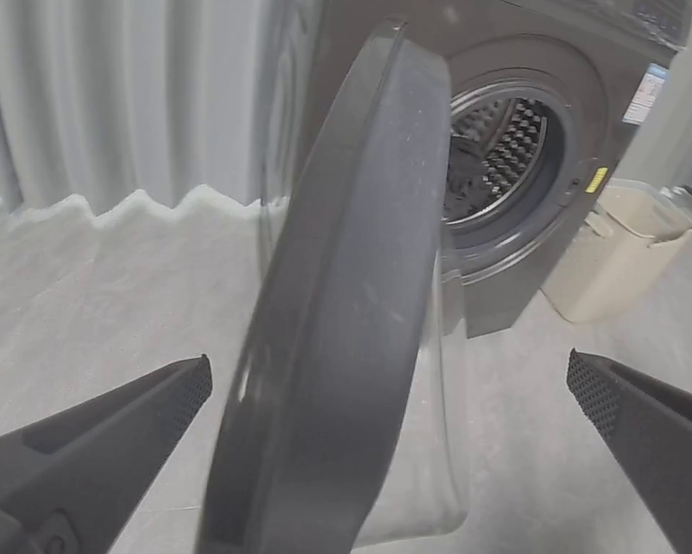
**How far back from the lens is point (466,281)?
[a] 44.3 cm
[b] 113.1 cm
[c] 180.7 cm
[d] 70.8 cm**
d

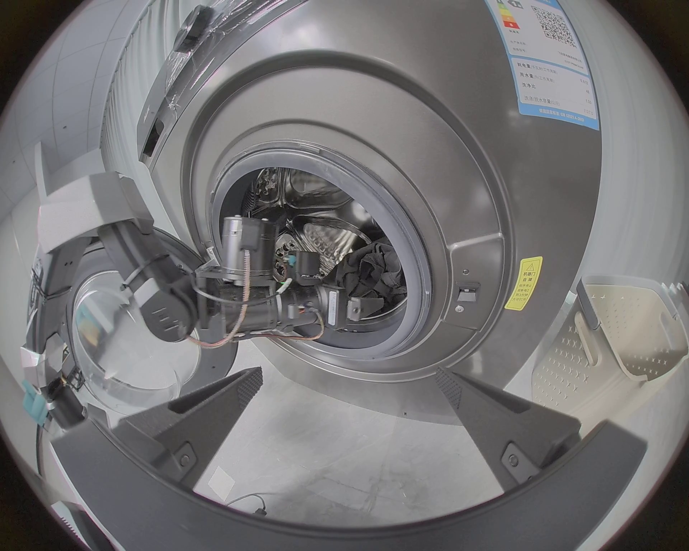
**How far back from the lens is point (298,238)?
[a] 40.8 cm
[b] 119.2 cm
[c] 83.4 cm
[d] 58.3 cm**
d

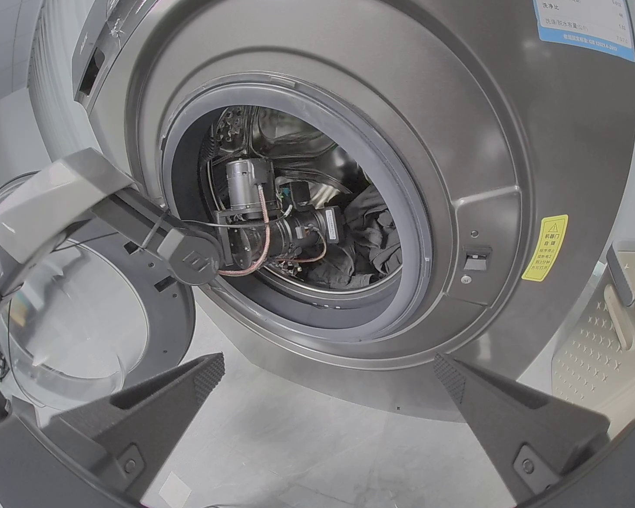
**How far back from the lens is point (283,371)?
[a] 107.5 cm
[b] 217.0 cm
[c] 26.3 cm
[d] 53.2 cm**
d

